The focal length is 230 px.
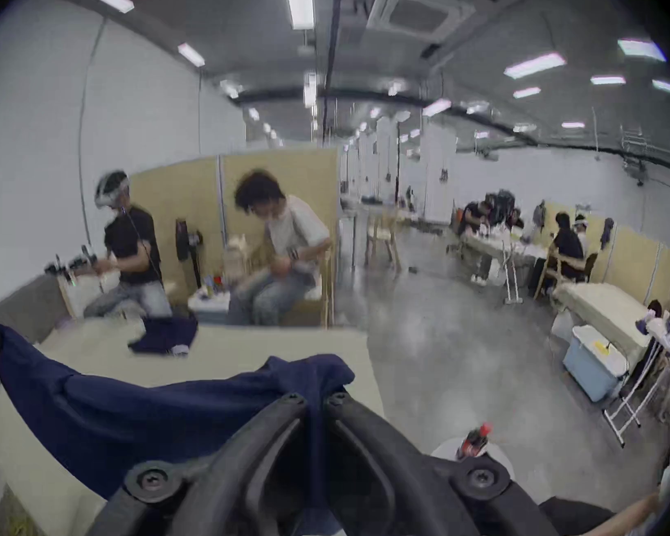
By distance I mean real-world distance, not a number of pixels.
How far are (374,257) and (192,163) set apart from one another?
2.64m

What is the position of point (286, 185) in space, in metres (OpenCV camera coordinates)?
(-0.379, -0.663, 1.777)

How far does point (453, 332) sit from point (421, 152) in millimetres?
6784

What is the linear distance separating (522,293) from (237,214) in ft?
11.85

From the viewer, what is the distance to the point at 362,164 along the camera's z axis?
6.90m

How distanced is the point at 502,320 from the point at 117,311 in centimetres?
331.9

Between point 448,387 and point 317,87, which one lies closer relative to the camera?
point 448,387

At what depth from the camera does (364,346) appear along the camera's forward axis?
96.3 cm

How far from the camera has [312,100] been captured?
16.476 feet

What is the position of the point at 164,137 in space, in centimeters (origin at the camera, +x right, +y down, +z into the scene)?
(-201.3, -165.1, 203.6)

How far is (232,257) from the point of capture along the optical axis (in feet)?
5.75

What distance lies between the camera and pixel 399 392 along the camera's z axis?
1240mm

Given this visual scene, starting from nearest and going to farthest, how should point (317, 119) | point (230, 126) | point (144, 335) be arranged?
point (144, 335) < point (230, 126) < point (317, 119)

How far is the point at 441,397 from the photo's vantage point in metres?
1.18

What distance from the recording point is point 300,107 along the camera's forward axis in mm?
6024

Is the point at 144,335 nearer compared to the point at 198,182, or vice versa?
the point at 144,335

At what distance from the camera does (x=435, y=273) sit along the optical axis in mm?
3216

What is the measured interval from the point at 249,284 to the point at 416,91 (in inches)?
282.91

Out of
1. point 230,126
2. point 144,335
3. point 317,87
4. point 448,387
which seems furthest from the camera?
point 317,87

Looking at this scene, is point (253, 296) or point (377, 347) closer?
point (253, 296)

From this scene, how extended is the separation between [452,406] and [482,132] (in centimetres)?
883.5

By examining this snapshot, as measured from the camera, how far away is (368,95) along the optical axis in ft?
17.32

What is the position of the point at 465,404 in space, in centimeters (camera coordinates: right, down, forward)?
(80.6, 79.8, 110.6)
